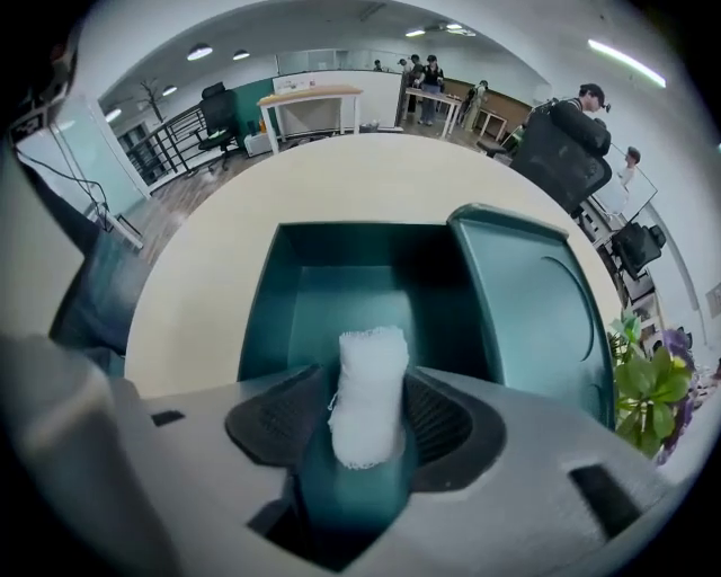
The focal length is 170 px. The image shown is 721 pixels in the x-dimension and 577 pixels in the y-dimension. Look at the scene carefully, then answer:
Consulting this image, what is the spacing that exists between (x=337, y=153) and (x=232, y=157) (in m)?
3.04

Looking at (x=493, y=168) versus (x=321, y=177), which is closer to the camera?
(x=321, y=177)

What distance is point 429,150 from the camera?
329 mm

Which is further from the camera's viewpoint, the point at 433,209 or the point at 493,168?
the point at 493,168

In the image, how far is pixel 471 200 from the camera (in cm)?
24.3

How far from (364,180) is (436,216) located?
125mm

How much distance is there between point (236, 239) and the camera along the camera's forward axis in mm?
181

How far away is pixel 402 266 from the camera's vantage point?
16.3 centimetres

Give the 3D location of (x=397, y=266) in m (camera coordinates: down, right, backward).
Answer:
(-0.018, 0.034, -0.163)

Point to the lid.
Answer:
(530,304)

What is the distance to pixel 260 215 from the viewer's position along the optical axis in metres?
0.20

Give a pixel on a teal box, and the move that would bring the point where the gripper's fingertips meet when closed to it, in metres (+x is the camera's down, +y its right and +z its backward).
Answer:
[339, 282], offset (-0.055, -0.014, -0.050)

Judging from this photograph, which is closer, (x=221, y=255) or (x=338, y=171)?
(x=221, y=255)

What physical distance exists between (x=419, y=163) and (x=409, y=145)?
102 mm

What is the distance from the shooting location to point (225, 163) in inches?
70.20

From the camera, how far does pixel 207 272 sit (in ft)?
0.52

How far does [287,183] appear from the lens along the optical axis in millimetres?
237

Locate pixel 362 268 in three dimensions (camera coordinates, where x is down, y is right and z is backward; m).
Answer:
(-0.015, 0.000, -0.163)

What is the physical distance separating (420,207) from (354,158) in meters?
0.18
